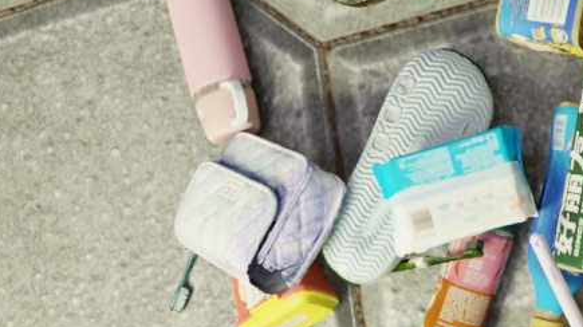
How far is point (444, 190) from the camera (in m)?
1.09
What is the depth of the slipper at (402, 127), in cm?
119.5
